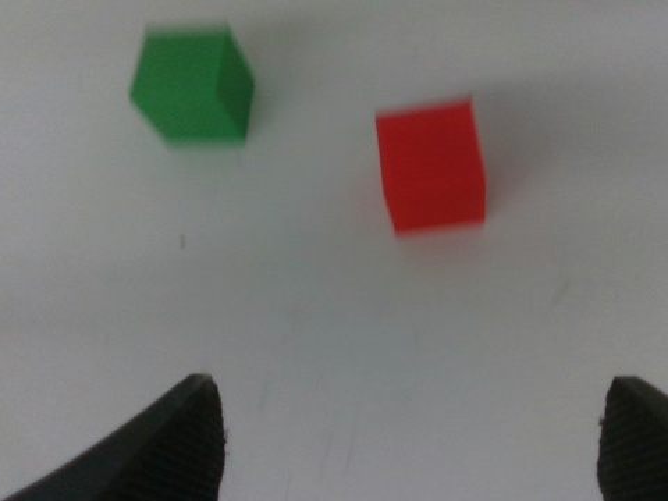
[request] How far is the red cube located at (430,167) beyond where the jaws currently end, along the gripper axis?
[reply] ~19.4 centimetres
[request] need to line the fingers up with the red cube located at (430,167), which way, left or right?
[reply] right
